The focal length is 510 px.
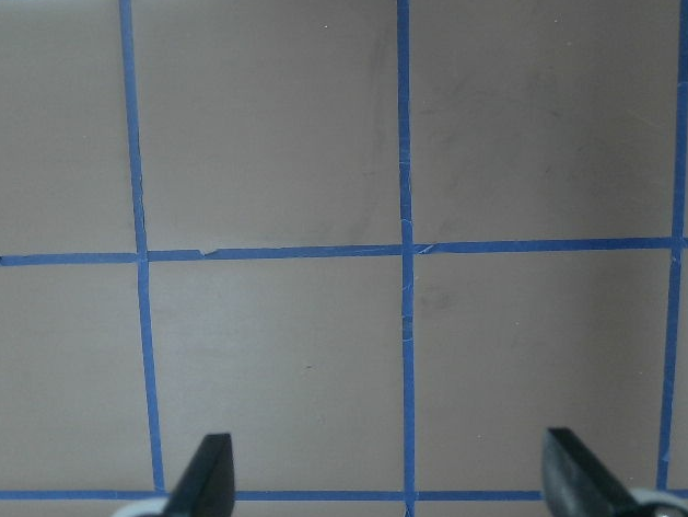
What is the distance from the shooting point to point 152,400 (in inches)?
19.28

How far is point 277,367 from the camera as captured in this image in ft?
1.570

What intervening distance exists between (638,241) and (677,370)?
126mm

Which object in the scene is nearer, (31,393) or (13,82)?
(13,82)

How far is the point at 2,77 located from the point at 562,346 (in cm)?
56.3

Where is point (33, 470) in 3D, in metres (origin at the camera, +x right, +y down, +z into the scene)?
(-0.310, 0.212, 0.506)

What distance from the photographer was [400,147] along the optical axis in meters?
0.446

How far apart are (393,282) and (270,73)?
0.213 m

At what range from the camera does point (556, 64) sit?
0.430 metres

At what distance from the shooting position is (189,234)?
467 millimetres

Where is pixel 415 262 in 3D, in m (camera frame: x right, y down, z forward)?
(0.064, 0.003, 0.458)

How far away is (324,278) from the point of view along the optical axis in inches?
18.30

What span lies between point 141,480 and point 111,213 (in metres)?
0.262

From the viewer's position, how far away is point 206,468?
12.5cm

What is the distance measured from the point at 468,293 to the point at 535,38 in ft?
0.736

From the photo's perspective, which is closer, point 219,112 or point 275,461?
point 219,112

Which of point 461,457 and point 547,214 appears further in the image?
point 461,457

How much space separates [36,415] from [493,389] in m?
0.442

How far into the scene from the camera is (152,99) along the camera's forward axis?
45.3 cm

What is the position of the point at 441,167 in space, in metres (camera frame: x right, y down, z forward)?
(0.085, -0.080, 0.446)

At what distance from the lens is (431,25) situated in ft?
1.416
